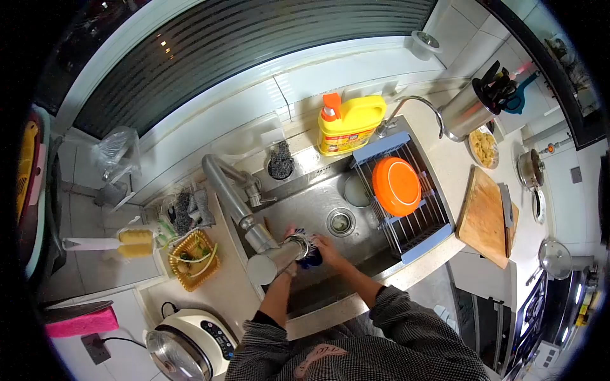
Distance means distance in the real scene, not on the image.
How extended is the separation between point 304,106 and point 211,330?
70.3 cm

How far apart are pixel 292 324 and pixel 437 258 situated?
50.4 cm

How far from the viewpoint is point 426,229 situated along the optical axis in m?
0.617

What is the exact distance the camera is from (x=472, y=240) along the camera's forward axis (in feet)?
1.701

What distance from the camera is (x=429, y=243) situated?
0.539 m

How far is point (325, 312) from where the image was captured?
508 millimetres

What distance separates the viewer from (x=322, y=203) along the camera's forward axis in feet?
2.447

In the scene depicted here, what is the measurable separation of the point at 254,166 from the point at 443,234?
642 millimetres

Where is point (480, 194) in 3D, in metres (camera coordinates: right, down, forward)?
(0.609, -0.024, 0.534)

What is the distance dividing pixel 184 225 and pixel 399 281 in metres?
0.652

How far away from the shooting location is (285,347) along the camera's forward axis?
0.349 meters

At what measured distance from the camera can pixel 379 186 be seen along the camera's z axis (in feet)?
1.770

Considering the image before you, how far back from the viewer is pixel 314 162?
57.7cm

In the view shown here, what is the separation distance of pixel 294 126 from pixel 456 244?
25.91 inches

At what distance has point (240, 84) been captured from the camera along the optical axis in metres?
0.433

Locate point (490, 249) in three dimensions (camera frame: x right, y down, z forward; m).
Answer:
(0.682, 0.192, 0.515)

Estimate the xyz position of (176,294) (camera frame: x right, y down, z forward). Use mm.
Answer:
(-464, 314, 471)
